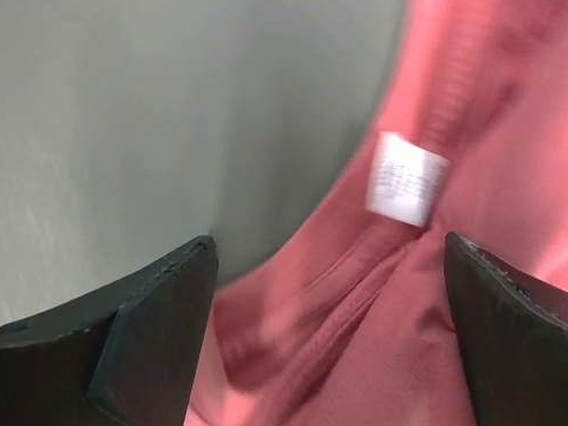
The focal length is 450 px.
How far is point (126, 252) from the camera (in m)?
0.147
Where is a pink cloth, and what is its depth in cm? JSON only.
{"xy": [540, 75], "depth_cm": 13.4}
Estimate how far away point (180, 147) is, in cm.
14.7
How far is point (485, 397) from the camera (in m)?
0.108
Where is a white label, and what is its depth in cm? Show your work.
Pixel: (407, 170)
Edges: (388, 216), (415, 146)
Size in pixels = √((415 − 388)² + (216 − 146)²) = 75 px
Physical size ≈ 2.4 cm
Depth = focal length × physical size ÷ size in pixels = 450 × 2.4 ÷ 75 = 14.4 cm
